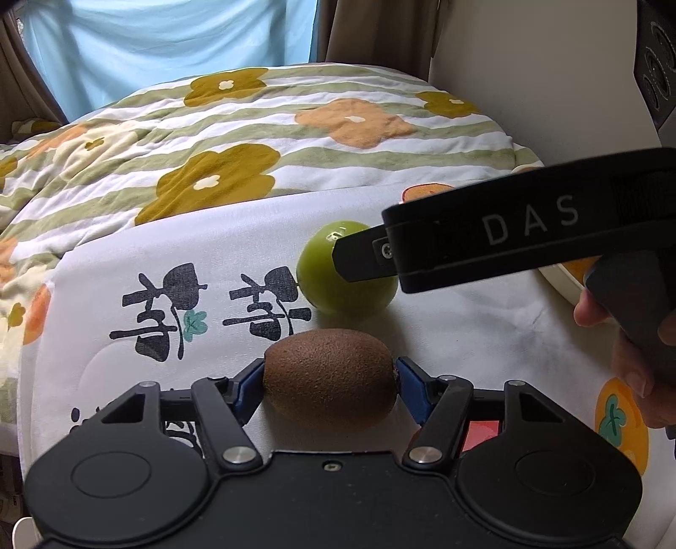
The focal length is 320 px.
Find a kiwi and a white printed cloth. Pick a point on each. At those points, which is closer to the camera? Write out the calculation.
Kiwi: at (331, 380), depth ~ 12.0 cm
White printed cloth: at (237, 237), depth ~ 22.0 cm
Comparison: 12.0 < 22.0
Closer: kiwi
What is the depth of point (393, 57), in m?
1.130
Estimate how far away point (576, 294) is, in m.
0.184
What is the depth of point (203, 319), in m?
0.180
